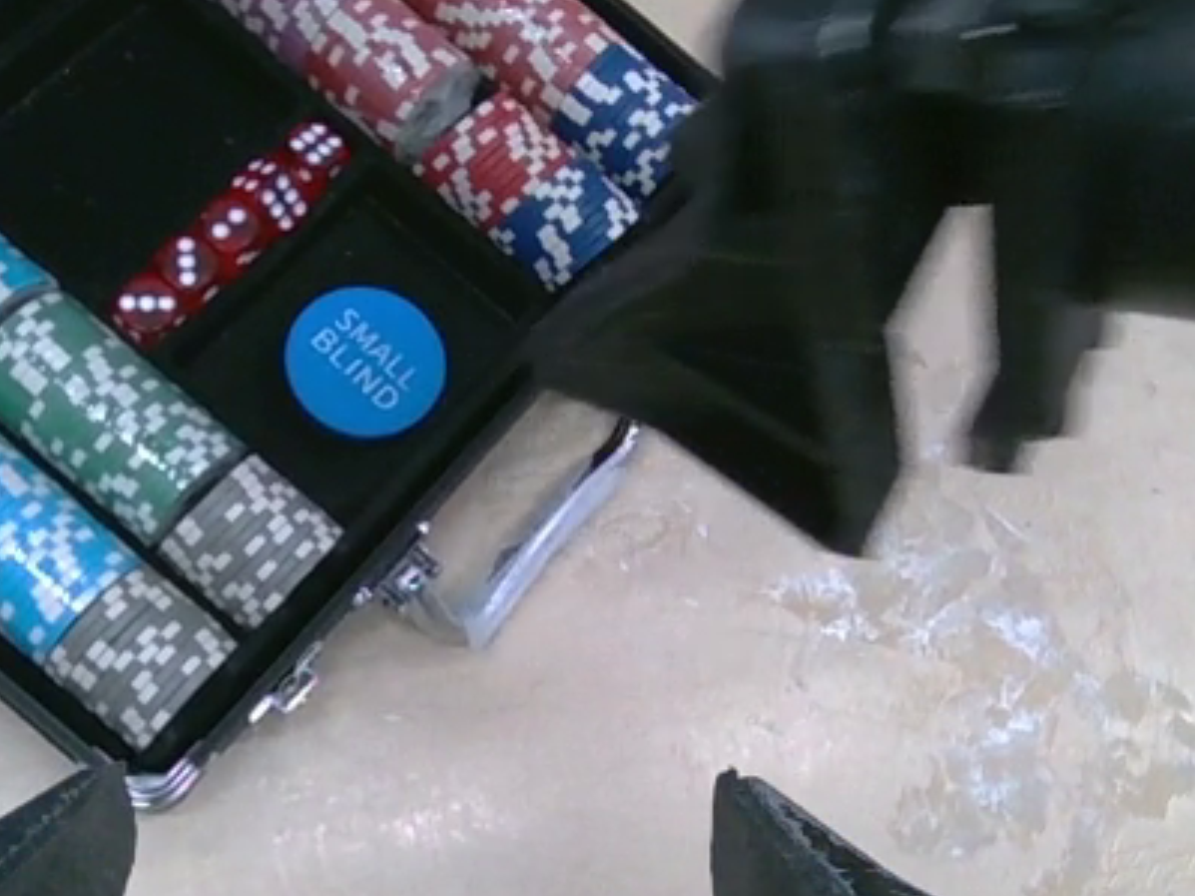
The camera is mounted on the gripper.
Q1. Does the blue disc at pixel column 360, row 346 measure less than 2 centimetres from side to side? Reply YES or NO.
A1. NO

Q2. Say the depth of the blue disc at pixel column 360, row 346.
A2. 40.1 centimetres

